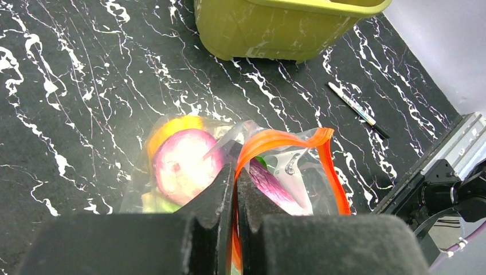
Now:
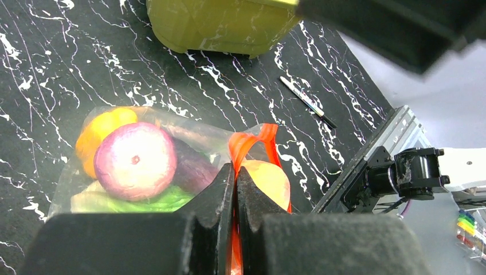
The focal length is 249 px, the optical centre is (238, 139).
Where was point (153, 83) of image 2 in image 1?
[199, 91]
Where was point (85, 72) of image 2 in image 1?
[138, 82]
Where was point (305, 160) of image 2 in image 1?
[352, 173]
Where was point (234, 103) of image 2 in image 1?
[278, 111]
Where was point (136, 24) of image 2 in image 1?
[184, 33]
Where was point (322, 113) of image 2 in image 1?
[374, 122]
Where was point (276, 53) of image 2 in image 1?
[325, 57]
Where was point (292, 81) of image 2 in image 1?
[341, 87]
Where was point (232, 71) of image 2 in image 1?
[277, 78]
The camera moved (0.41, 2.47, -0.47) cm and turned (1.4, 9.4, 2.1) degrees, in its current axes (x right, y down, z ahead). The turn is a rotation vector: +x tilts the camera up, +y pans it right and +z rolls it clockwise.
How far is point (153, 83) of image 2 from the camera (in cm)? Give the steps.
In image 1: (199, 91)
Lens distortion: small
With the camera's turn undone = (199, 91) rotated by (-1.4, -9.4, -2.1) degrees = (154, 98)
Parallax in y = 98 - 83 = 15 px
Pixels from centre = 98 - 139 = -41 px
Depth = (focal length × move down - pixels from centre × move ahead) / parallax = (249 × 2.47 - (-41) × (-0.47)) / 15 = (615.03 - 19.27) / 15 = 595.76 / 15 = 39.7 cm
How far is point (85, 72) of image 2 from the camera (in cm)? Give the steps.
In image 1: (138, 82)
Lens distortion: small
With the camera's turn undone = (138, 82) rotated by (-1.4, -9.4, -2.1) degrees = (85, 89)
Parallax in y = 89 - 72 = 17 px
Pixels from centre = 89 - 139 = -50 px
Depth = (focal length × move down - pixels from centre × move ahead) / parallax = (249 × 2.47 - (-50) × (-0.47)) / 17 = (615.03 - 23.5) / 17 = 591.53 / 17 = 34.8 cm
